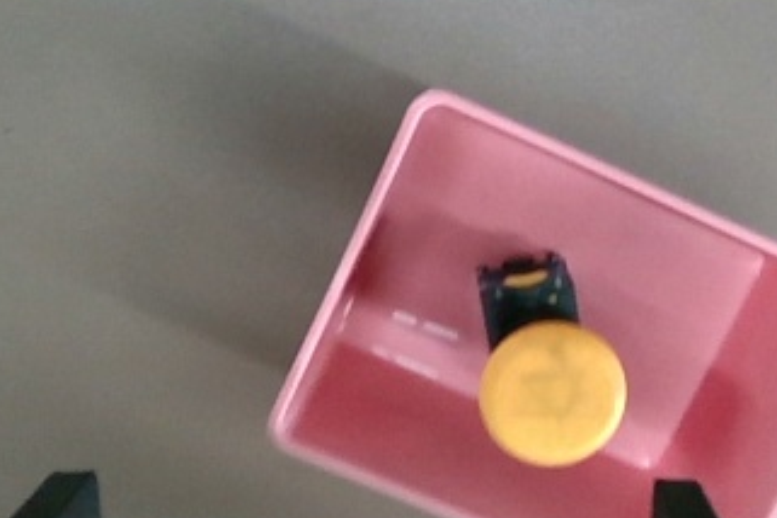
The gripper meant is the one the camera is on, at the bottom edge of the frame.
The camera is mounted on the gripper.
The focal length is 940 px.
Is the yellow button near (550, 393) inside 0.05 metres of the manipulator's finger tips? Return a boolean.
False
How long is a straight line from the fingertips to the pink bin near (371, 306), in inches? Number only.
6.3
